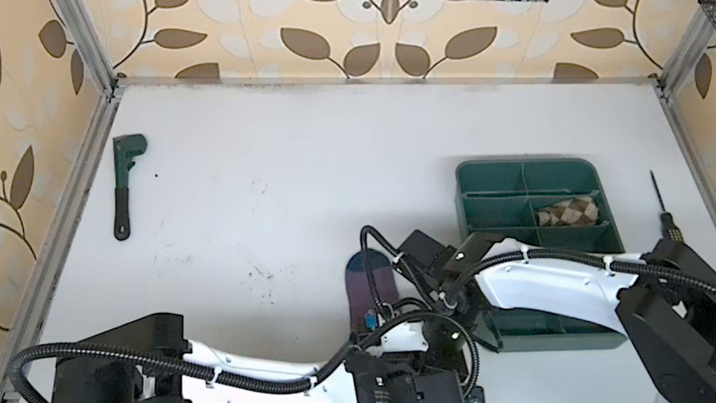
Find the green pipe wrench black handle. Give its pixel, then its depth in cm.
(123, 145), 110.4 cm
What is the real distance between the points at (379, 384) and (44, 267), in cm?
70.9
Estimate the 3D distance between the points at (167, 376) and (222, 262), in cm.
50.9
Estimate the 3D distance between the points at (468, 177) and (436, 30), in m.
0.318
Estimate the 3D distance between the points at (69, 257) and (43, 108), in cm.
26.7
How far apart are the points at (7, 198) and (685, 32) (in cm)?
125.9
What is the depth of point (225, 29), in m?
1.158
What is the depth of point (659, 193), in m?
1.043
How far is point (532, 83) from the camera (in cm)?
123.4
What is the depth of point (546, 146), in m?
1.125
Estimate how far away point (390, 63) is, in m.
1.232
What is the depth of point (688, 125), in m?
1.213
